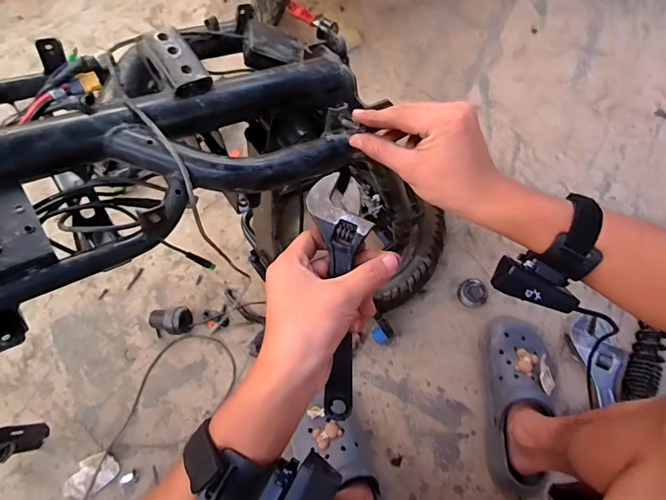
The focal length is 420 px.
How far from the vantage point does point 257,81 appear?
0.399 m

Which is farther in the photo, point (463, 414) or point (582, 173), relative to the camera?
point (582, 173)

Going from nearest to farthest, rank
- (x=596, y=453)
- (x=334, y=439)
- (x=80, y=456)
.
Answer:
(x=596, y=453) < (x=334, y=439) < (x=80, y=456)

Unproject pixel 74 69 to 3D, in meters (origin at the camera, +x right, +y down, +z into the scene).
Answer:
(-0.218, -0.152, 0.351)

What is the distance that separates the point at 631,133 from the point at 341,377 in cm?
92.0

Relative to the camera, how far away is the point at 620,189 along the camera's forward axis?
0.853m

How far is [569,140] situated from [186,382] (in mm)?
918

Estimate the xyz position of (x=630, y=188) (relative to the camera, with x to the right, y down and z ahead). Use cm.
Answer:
(61.1, -12.6, 85.5)

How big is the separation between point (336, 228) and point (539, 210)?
0.530 feet

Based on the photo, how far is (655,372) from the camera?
0.685m

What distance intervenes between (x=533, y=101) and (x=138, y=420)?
3.376ft

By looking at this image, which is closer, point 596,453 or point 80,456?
point 596,453

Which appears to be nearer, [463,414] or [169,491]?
[169,491]

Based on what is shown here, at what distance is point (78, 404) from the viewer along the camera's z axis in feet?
2.416

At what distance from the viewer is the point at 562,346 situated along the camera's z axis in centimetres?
73.3

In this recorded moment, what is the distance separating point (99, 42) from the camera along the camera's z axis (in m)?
1.091

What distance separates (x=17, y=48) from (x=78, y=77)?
101.3cm

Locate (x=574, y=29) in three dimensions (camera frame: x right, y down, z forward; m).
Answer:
(0.589, -0.536, 1.014)

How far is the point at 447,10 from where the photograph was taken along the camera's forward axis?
1058 mm

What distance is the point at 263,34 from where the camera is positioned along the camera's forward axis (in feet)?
1.422

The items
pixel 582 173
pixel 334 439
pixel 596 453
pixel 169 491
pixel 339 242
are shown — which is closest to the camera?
pixel 169 491

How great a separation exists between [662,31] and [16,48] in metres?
1.618

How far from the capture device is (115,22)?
109.4cm
